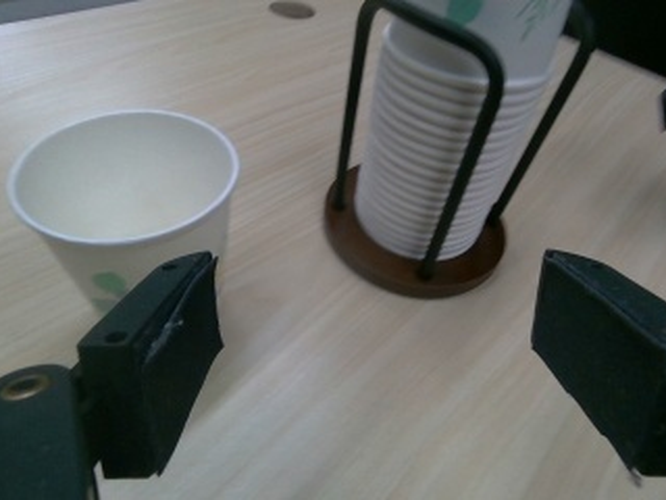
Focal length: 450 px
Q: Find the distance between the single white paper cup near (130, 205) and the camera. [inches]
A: About 7.9 in
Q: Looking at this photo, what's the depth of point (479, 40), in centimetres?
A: About 15.0 cm
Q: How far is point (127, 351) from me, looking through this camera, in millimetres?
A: About 65 mm
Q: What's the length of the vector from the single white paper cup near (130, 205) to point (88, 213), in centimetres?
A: About 1.8 cm
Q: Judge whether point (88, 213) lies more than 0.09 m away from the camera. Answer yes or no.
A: Yes
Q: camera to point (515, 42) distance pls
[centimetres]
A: About 16.0 cm
